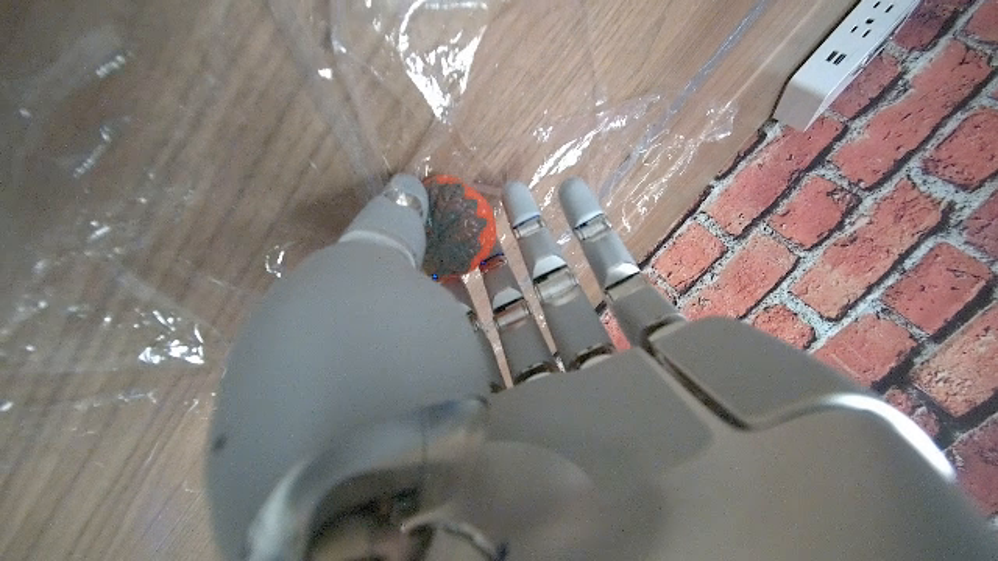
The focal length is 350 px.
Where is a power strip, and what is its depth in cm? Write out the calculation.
Position in the image: (852, 56)
Opposite edges: (825, 40), (857, 67)
Size in pixels = √((857 - 825)² + (67 - 40)²) = 42 px
Actual size ≈ 4.5 cm
Distance = focal length × actual size / size in pixels = 350 × 4.5 / 42 = 37.5 cm
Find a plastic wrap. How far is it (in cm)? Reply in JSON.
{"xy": [141, 234], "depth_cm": 10.2}
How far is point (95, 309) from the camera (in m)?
0.107
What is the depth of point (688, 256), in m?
0.499
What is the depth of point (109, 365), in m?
0.121
